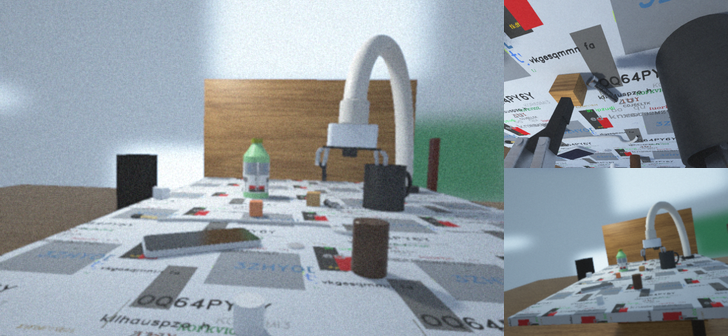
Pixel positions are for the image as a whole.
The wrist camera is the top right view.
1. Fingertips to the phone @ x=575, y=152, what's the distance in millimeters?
Around 382mm, I'd say.
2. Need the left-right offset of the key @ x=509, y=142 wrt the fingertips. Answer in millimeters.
Around 325mm left.
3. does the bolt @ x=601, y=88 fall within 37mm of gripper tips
No.
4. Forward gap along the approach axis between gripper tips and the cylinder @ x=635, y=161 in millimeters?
43mm or so.
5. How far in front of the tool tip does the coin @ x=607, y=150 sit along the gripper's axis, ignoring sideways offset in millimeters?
Approx. 62mm.
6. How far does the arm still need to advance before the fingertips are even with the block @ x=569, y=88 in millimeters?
Looks like 28mm.
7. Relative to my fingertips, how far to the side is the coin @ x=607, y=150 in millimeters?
Probably 37mm left.
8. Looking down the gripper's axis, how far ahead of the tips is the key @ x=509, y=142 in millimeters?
Close to 67mm.
